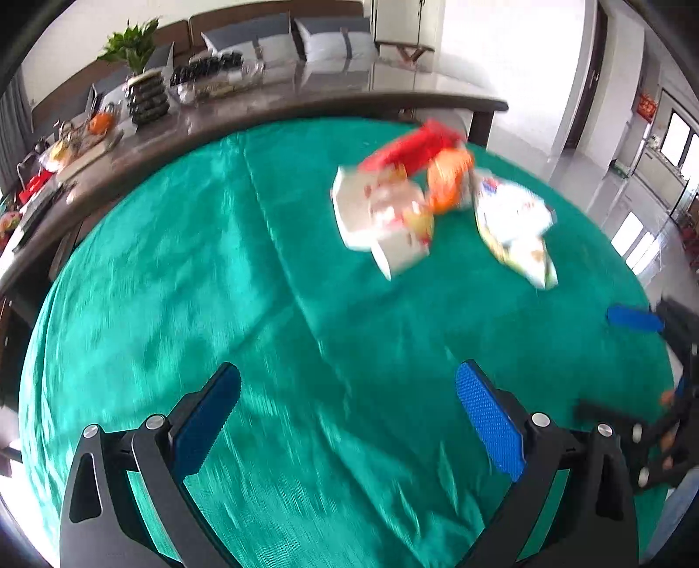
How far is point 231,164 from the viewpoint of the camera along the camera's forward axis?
254 mm

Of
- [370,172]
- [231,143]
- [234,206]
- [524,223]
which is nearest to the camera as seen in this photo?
[524,223]

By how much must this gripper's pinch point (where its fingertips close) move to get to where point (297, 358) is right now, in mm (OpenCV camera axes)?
(-26, -2, 0)

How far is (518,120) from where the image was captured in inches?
63.39

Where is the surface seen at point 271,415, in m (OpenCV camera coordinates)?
(-0.036, 0.058, 0.113)

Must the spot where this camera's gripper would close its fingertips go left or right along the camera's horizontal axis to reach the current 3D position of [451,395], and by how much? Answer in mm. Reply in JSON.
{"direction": "right", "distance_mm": 51}

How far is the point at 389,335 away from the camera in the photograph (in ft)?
0.46

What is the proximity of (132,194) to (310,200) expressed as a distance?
0.829 ft

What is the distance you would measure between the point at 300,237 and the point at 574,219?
30.7 cm

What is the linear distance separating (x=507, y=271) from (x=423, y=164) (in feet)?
0.34

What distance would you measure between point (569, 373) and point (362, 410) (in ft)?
0.44

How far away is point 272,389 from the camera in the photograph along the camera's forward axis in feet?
0.40

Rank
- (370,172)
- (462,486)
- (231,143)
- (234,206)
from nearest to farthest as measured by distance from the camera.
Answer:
(462,486) → (370,172) → (234,206) → (231,143)

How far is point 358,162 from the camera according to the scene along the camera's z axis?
0.832 ft

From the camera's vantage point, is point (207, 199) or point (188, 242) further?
point (207, 199)

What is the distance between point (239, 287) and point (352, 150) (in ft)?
0.68

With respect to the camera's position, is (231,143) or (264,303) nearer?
(264,303)

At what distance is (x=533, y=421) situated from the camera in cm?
6.1

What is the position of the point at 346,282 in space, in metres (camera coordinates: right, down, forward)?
(-0.002, -0.006, 0.160)

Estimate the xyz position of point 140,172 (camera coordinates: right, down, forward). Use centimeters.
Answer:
(-28.3, -16.3, 25.4)

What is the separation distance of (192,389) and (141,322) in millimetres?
68

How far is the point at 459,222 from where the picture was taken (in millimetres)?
199

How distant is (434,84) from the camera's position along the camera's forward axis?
48.1 centimetres

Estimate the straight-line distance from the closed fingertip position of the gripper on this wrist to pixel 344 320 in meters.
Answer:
0.02

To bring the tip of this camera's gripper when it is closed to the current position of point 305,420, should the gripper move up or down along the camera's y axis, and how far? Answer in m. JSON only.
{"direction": "down", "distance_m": 0.024}

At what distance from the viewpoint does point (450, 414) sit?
4.46 inches

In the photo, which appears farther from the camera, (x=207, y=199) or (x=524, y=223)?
(x=207, y=199)
